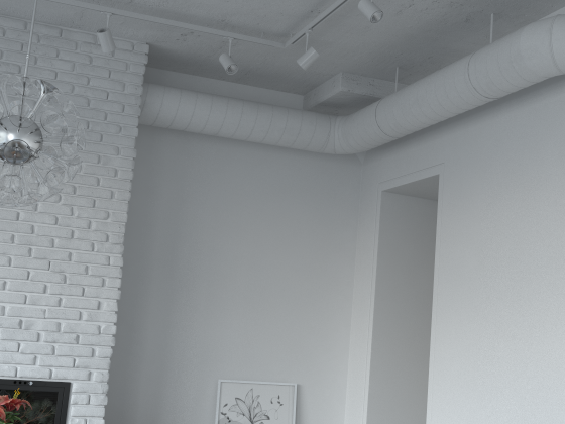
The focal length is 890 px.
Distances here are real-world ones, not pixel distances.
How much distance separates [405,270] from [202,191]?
1727 millimetres

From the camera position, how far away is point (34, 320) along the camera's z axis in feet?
19.7

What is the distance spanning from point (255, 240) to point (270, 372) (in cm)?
104

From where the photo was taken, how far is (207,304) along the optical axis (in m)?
6.98

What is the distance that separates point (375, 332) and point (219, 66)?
7.83 ft

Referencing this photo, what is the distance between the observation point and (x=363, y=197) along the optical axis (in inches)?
293

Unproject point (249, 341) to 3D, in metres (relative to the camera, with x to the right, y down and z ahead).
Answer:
(-0.25, 1.01, 7.06)

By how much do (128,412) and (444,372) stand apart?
93.7 inches

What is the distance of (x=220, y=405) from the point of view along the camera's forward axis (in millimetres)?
6890

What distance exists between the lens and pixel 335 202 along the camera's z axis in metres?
7.43

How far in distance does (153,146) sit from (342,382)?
94.9 inches

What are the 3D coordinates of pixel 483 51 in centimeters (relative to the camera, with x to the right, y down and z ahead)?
(115, -91, 502)

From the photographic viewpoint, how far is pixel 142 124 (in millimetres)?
6964

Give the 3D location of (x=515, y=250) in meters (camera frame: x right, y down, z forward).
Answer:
(1.38, 0.23, 5.24)

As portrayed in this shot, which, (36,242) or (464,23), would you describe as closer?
(464,23)

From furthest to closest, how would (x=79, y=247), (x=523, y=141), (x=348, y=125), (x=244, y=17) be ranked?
(x=348, y=125) > (x=79, y=247) > (x=244, y=17) > (x=523, y=141)

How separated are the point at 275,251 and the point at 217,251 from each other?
482 millimetres

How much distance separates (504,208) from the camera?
5.40m

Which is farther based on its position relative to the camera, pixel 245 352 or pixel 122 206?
pixel 245 352

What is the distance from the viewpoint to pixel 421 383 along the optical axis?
23.2ft

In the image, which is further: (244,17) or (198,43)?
(198,43)

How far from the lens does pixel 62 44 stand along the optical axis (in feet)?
20.4

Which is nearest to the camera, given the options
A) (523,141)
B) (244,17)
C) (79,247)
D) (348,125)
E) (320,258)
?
(523,141)
